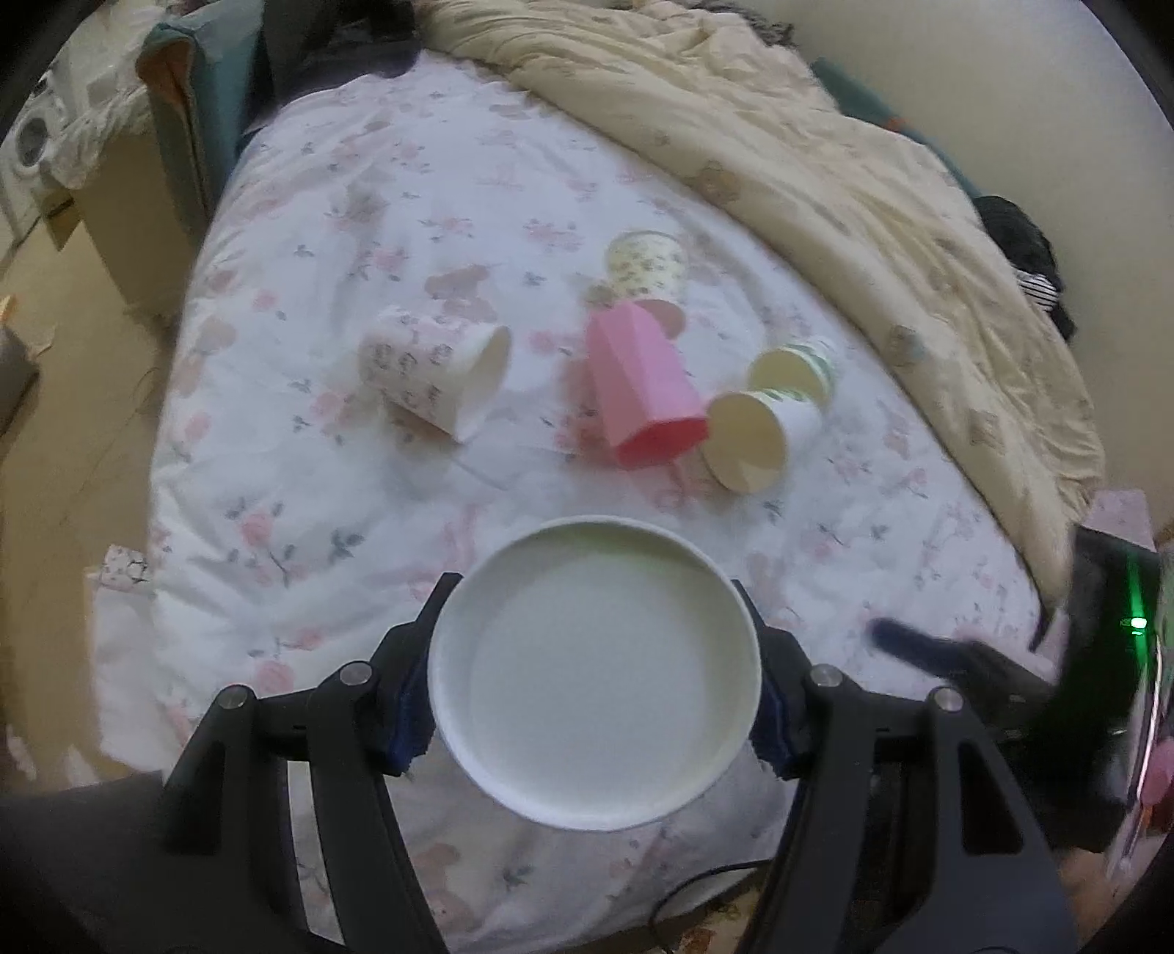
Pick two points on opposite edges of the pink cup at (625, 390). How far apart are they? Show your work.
Actual size ≈ 6.3 cm
Endpoints: (593, 406), (682, 364)
Size in pixels = √((682 - 593)² + (406 - 364)²) = 98 px
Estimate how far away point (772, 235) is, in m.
0.444
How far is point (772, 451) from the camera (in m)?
0.272
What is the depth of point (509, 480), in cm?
26.9
